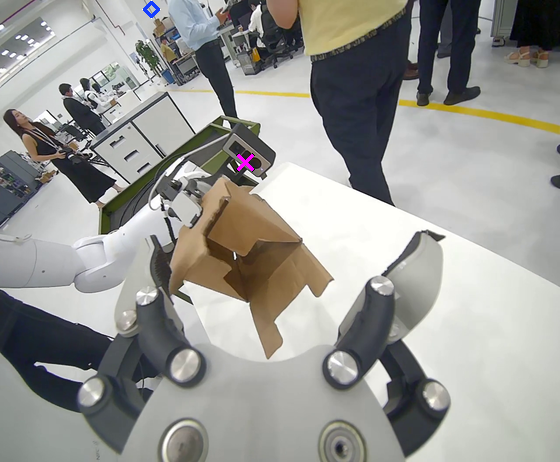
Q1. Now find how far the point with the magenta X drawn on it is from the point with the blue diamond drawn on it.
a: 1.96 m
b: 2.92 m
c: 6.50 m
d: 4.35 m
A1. c

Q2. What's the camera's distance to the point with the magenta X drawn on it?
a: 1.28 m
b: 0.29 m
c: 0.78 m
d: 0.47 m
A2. b

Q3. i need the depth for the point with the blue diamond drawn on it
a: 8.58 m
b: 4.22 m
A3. b

